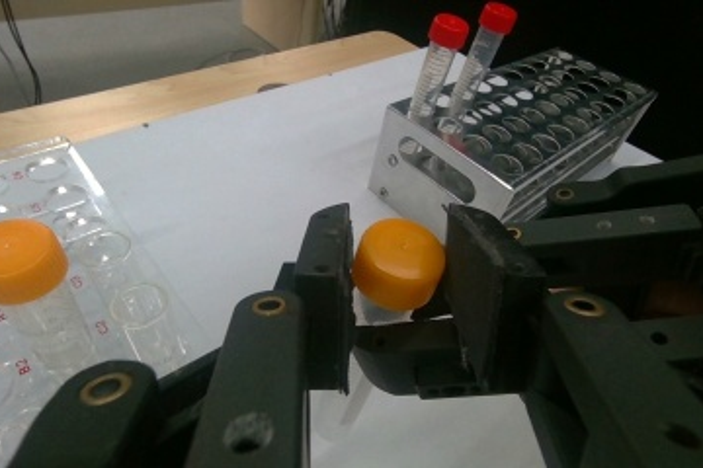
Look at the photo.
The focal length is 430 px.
Edge to edge, the orange cap spans 20 millimeters.
The orange cap has a depth from the camera of 96 millimeters.
